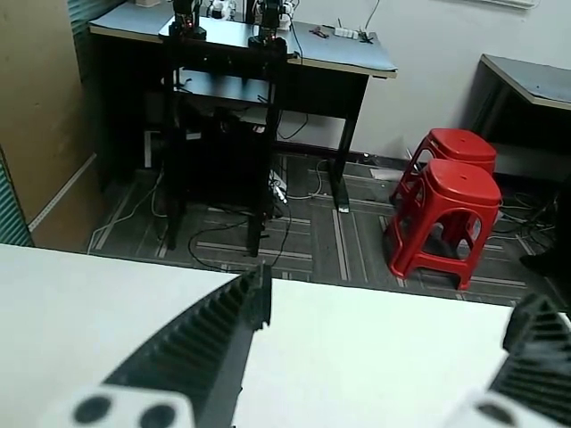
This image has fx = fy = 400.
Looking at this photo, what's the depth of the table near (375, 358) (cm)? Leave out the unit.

51

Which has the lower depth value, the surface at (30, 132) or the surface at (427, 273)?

surface at (30, 132)

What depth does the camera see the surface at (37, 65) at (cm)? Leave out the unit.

120

